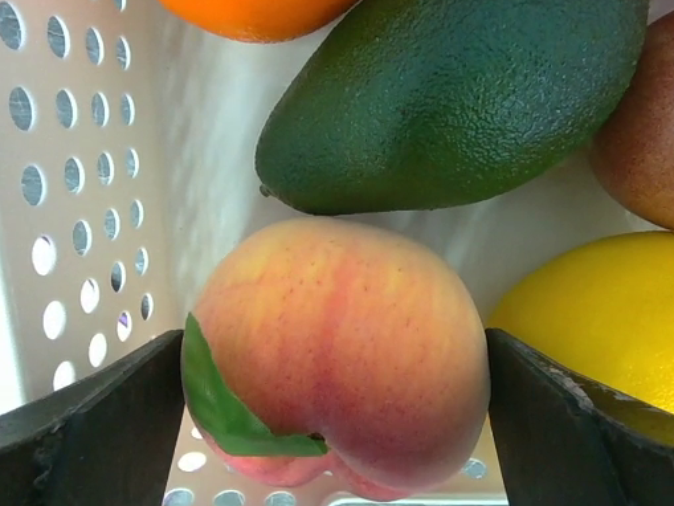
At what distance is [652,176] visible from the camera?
0.125 metres

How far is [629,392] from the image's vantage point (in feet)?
0.407

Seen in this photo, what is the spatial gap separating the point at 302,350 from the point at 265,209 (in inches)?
3.00

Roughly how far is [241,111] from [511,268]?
0.105 metres

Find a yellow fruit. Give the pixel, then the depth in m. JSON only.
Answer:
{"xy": [638, 327], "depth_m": 0.129}

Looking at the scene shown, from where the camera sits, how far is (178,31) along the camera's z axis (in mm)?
162

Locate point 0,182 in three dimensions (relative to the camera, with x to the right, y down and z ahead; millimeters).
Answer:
(-62, -13, 95)

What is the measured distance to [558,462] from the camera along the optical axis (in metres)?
0.094

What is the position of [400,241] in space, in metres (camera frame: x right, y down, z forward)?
(0.016, -0.003, 0.130)

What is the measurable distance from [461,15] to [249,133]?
8.1 cm

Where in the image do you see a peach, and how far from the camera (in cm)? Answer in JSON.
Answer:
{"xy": [347, 327], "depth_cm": 11.1}

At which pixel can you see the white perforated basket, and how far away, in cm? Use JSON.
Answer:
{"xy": [69, 155], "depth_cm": 11.7}

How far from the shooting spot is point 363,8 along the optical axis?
124 millimetres

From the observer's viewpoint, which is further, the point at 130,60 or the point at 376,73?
the point at 130,60

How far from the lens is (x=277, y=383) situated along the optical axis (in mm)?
110

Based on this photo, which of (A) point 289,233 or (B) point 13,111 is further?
(A) point 289,233

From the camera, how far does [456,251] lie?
0.179 meters

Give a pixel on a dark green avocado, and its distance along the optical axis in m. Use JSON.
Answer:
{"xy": [466, 82], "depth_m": 0.113}

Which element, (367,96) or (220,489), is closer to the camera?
(367,96)

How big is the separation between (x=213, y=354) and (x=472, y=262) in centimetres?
10.1

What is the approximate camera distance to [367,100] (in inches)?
4.69
